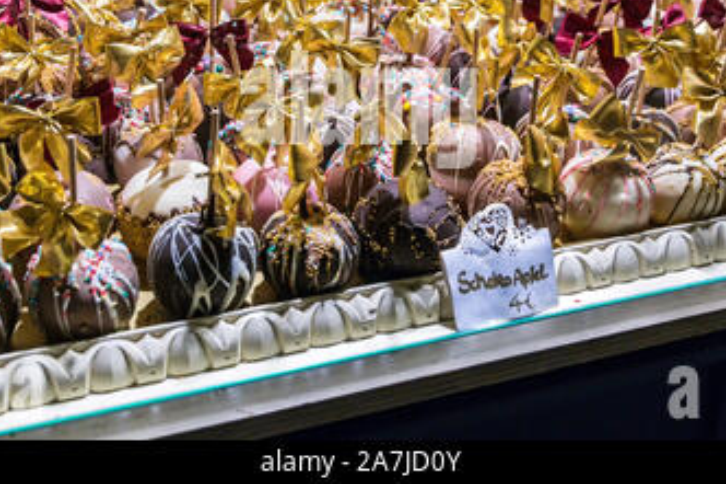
range the price label near column 499, row 270 to the spot at column 44, row 362 - 33.6 centimeters
the price label near column 499, row 270 camera depth - 108.1 centimeters
the pink ribbon bow near column 38, row 3 z-depth - 125.5 centimeters
the wooden stick near column 213, row 160 to the spot at column 309, row 301 dist - 12.7 centimeters
